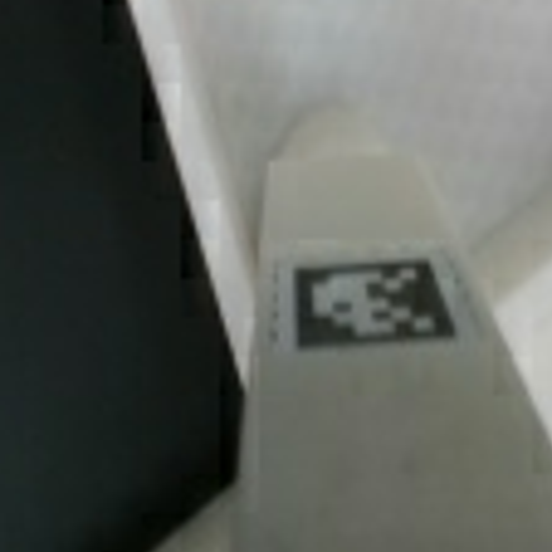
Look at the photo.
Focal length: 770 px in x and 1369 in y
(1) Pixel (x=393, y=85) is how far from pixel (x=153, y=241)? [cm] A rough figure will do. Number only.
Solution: 6
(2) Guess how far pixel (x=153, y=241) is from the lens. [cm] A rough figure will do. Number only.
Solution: 19
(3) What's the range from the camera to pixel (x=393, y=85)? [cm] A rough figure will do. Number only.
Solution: 18
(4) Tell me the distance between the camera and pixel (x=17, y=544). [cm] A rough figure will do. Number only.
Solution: 20
